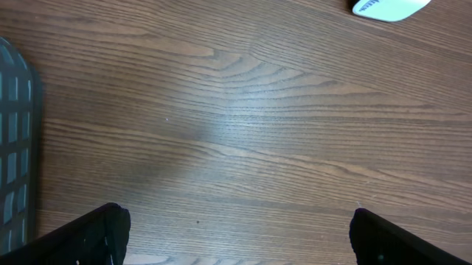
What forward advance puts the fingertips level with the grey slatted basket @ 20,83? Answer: about 14.8 centimetres
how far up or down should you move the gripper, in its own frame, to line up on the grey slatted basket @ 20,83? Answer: 1.6 centimetres up
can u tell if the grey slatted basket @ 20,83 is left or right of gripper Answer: left
